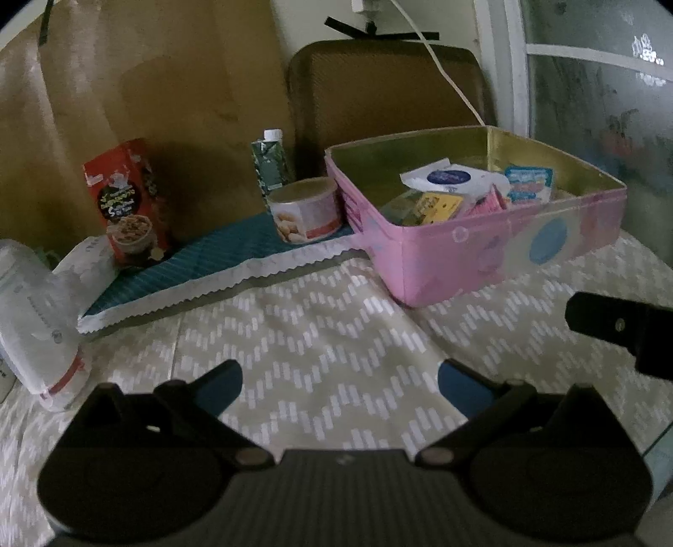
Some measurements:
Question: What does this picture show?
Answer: A black two-fingered gripper is in front of a table with a patterned cloth, where a pink bin of packets, a round tin, a green carton and a red food bag are set out.

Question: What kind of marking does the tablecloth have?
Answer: It has rows of short, pale slanted dashes on a beige background.

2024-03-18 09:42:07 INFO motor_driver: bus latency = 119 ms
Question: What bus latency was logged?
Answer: 119 ms

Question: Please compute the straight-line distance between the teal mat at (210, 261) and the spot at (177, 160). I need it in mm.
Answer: Roughly 215 millimetres

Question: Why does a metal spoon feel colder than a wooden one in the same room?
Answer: Metal conducts heat away from your hand faster than wood does.

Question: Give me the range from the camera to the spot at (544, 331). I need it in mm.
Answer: Roughly 190 millimetres

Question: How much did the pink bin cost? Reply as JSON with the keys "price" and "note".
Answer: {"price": null, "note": "The photo doesn't show what the bin cost."}

